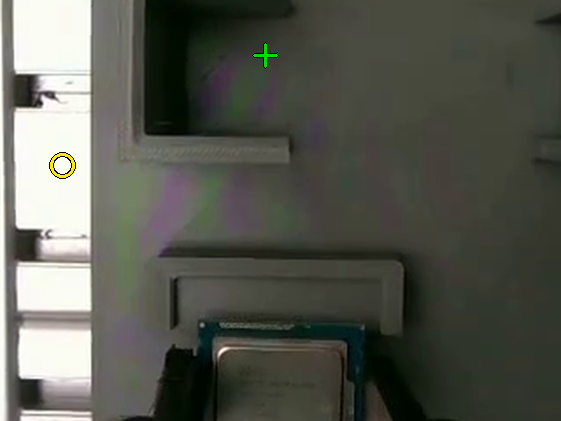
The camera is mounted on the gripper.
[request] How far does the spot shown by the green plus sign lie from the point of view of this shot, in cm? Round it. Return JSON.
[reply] {"value_cm": 17}
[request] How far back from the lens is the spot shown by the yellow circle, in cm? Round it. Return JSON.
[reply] {"value_cm": 18}
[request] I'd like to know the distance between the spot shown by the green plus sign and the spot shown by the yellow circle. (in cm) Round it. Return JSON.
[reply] {"value_cm": 6}
